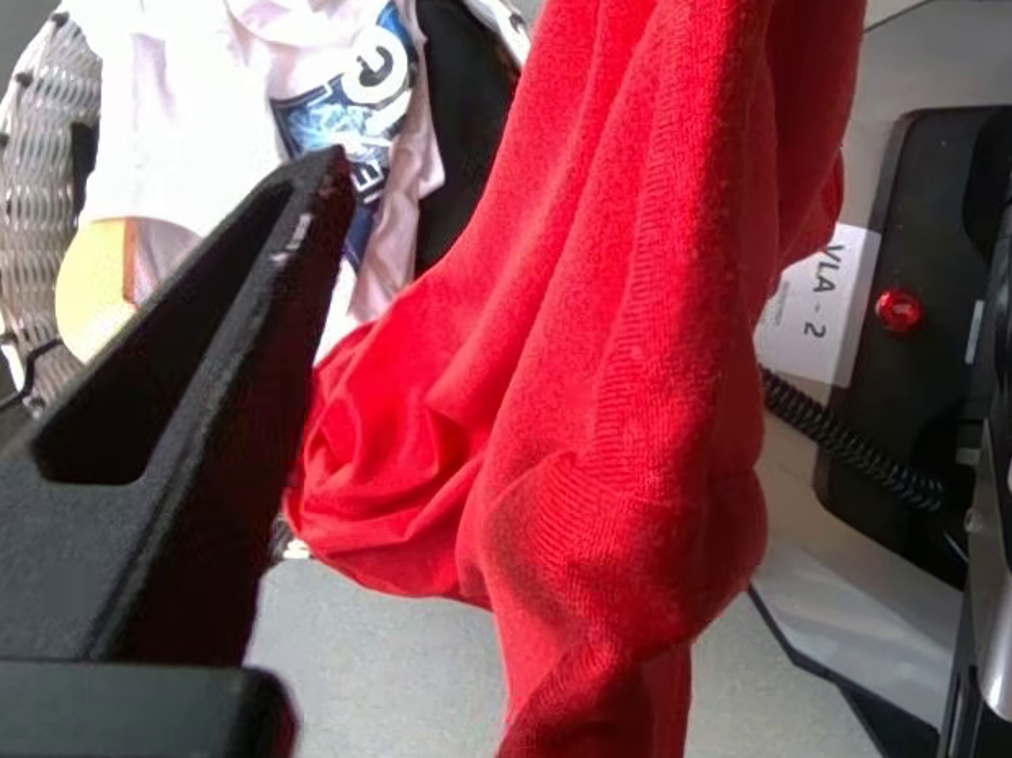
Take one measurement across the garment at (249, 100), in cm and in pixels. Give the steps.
Actual span ≈ 19.0 cm
Opposite edges: (100, 114), (426, 85)
Span in the image = √((426 − 100)² + (114 − 85)²) = 327 px
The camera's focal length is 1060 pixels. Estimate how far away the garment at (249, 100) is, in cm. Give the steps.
Distance = focal length × actual span ÷ span in the image = 1060 × 19.0 ÷ 327 = 61.6 cm
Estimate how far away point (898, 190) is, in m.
0.690
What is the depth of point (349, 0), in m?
0.626
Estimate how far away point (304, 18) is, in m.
0.623
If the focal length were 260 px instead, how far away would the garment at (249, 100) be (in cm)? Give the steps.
Distance = focal length × actual span ÷ span in the image = 260 × 19.0 ÷ 327 = 15.1 cm
